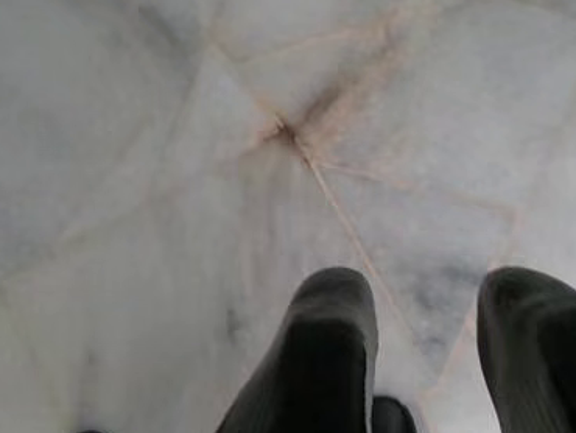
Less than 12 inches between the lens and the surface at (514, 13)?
No
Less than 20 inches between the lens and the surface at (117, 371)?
No
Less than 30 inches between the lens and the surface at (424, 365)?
Yes
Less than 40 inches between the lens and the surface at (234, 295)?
Yes
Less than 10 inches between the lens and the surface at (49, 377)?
No
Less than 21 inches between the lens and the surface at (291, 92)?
No
